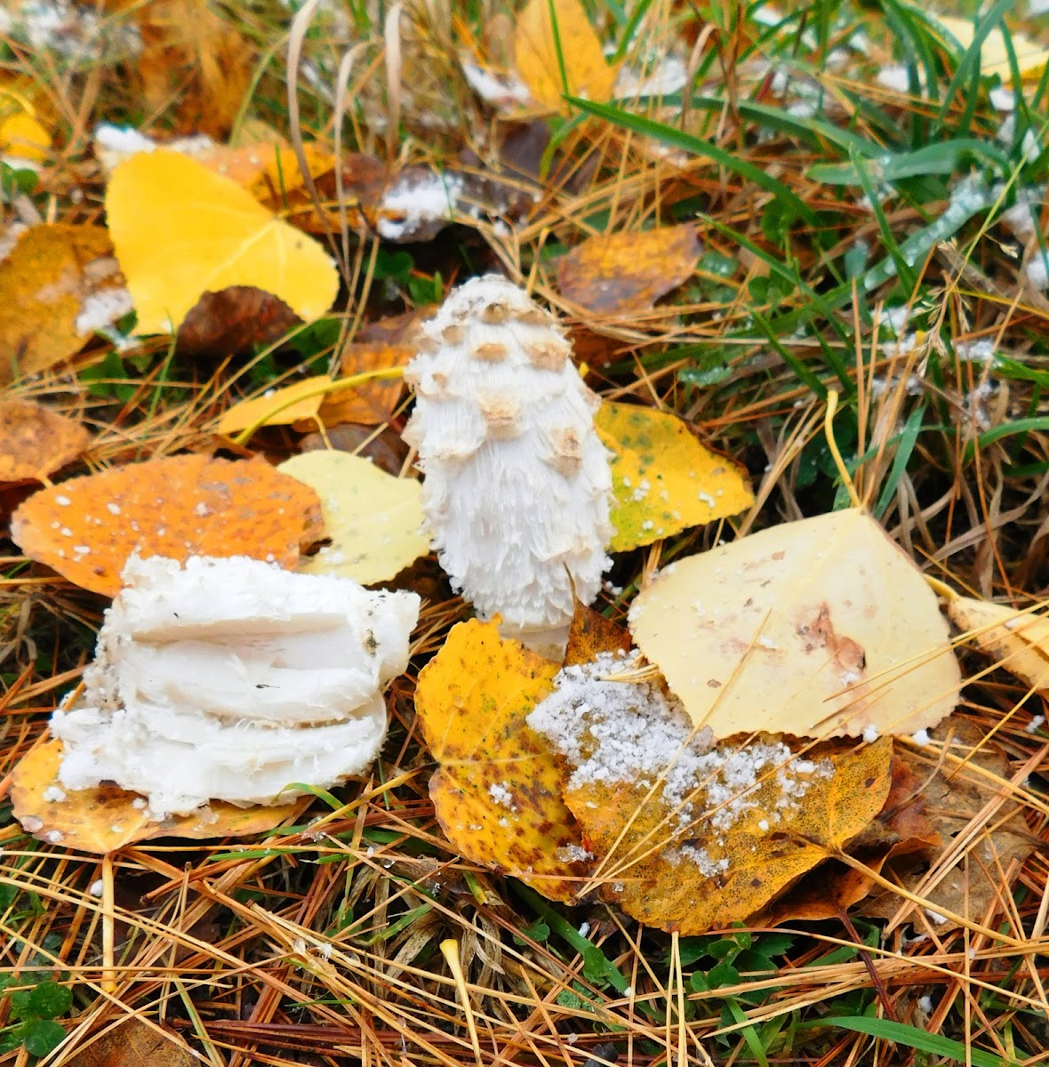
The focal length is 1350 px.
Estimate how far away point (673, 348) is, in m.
0.31
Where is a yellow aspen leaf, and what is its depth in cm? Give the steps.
Pixel: (803, 634)
Edges: (629, 614), (949, 646)
Span in the image = √((949 − 629)² + (646 − 614)²) = 322 px
Actual span ≈ 5.9 cm
Distance = focal length × actual span / span in the image = 1350 × 5.9 / 322 = 24.7 cm
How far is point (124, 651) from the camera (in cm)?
24.9
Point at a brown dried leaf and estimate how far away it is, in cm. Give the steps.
Pixel: (738, 847)
Edges: (600, 873), (884, 796)
Span in the image = √((884 − 600)² + (873 − 796)²) = 294 px
Actual span ≈ 5.0 cm
Distance = focal length × actual span / span in the image = 1350 × 5.0 / 294 = 23.0 cm
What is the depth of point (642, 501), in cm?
27.6
